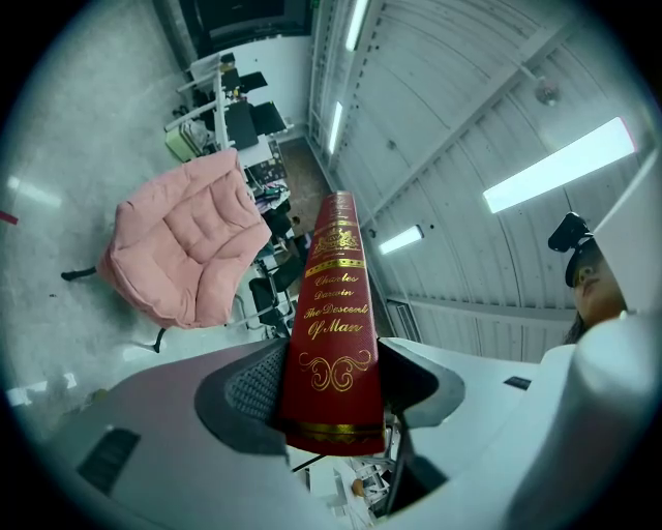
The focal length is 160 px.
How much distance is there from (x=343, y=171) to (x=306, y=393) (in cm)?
443.2

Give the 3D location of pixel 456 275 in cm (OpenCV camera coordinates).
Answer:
(173.4, 19.9, 186.8)

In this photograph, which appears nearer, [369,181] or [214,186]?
[214,186]

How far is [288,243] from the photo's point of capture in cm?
360.1

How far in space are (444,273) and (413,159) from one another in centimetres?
169.8

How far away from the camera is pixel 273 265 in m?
3.495

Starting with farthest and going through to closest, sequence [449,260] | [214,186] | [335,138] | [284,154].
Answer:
[284,154] > [335,138] > [449,260] > [214,186]

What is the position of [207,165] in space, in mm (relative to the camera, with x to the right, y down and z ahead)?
(-587, -452, 546)

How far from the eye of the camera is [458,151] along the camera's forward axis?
1162 mm

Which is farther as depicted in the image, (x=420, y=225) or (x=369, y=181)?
(x=369, y=181)

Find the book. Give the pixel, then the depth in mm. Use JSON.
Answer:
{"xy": [333, 342], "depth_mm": 77}

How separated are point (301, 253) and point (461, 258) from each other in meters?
2.988

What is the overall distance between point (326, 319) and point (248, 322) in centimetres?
220.5

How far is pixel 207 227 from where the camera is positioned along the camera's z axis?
72.5cm

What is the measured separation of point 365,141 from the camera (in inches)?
96.10

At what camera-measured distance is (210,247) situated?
75.1 centimetres

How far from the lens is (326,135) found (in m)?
3.367

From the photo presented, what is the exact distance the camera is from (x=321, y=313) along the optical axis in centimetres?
8.9
